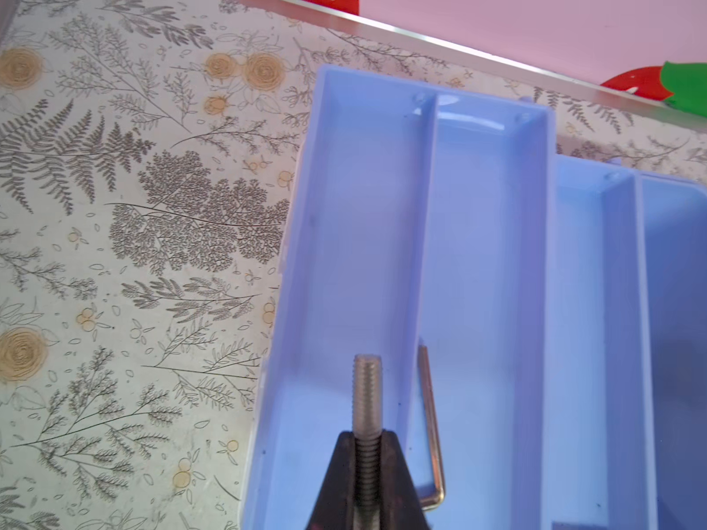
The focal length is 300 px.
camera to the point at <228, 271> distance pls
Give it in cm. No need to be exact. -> Its depth is about 26 cm.
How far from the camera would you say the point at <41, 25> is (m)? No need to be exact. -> It's roughly 0.30 m from the lens.
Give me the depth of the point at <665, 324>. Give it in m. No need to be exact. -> I'd say 0.23 m.
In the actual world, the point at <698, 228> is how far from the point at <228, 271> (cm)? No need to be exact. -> Roughly 38 cm in a straight line.
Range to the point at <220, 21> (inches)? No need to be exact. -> Close to 12 in.
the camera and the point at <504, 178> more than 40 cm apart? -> no
